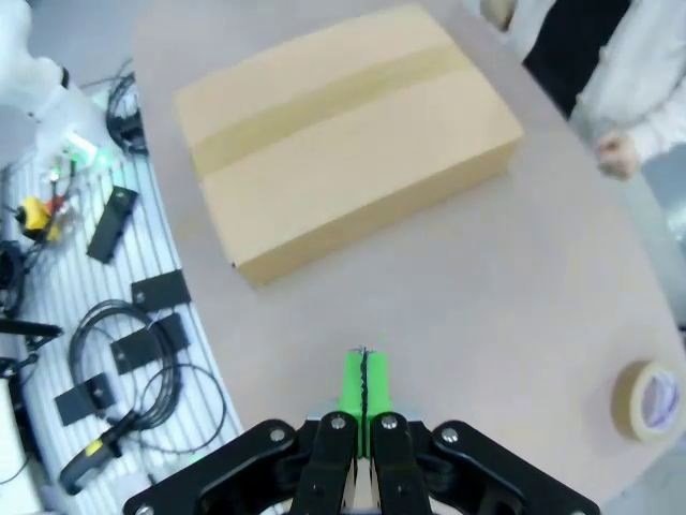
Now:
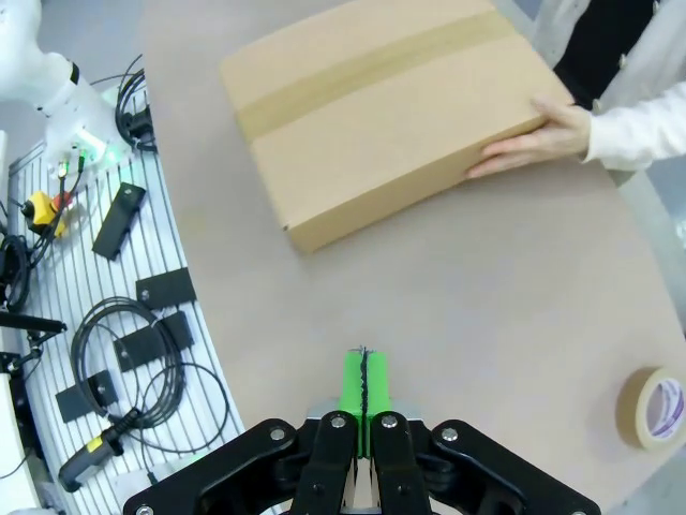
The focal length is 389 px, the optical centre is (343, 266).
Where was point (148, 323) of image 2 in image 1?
[144, 325]
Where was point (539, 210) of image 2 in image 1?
[530, 206]
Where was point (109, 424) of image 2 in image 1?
[108, 426]
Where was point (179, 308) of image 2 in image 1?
[174, 310]
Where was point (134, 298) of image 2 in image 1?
[129, 301]
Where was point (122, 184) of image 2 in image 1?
[114, 187]
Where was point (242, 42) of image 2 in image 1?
[231, 43]
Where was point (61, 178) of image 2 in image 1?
[53, 183]
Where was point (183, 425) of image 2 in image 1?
[181, 426]
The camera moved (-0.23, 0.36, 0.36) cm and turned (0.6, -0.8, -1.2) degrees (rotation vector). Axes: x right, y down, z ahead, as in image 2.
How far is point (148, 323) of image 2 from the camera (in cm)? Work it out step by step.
In image 1: (144, 325)
Lens distortion: too large to triangulate
Depth by eye ≈ 60.6 cm
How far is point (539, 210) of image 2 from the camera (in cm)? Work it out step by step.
In image 1: (530, 206)
Lens distortion: too large to triangulate
Depth by eye ≈ 46.2 cm
